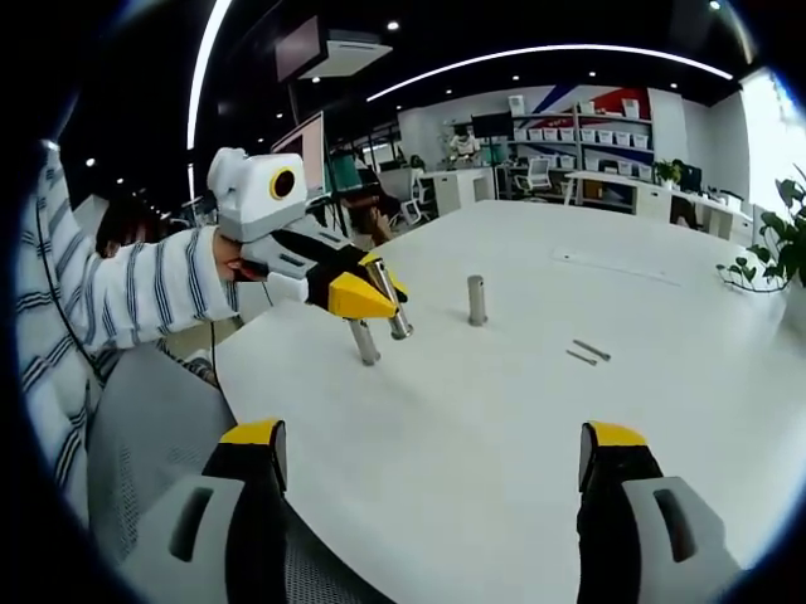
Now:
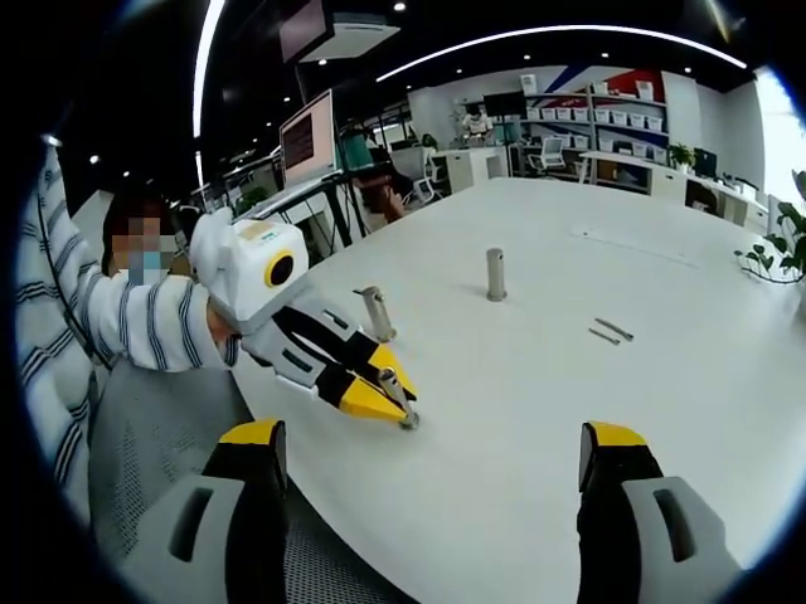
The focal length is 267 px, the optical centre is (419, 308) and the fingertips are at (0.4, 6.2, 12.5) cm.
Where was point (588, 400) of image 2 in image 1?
[571, 414]
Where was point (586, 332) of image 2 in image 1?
[565, 354]
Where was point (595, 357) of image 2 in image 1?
[575, 379]
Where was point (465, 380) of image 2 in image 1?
[449, 401]
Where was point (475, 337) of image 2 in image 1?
[457, 361]
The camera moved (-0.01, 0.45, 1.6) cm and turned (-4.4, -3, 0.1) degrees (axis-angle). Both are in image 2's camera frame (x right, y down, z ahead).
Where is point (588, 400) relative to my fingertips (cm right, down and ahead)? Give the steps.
Match in image 1: (571, 414)
Lens distortion: too large to triangulate
Estimated depth ≈ 18.6 cm
Right of the camera ≈ 14.5 cm
Down from the camera ≈ 8.0 cm
From the fingertips = (right, down, depth) - fingertips = (14.5, 8.0, 18.6) - (0.4, 6.2, 12.5) = (14.1, 1.8, 6.1) cm
Would the fingertips close on that exact spot? no
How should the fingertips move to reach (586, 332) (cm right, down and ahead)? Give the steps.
Match in image 1: (565, 354)
Lens distortion: too large to triangulate
Estimated depth ≈ 24.8 cm
Right of the camera ≈ 18.1 cm
Down from the camera ≈ 2.7 cm
From the fingertips = (right, down, depth) - fingertips = (18.1, 2.7, 24.8) - (0.4, 6.2, 12.5) = (17.7, -3.5, 12.3) cm
Would the fingertips close on that exact spot? no
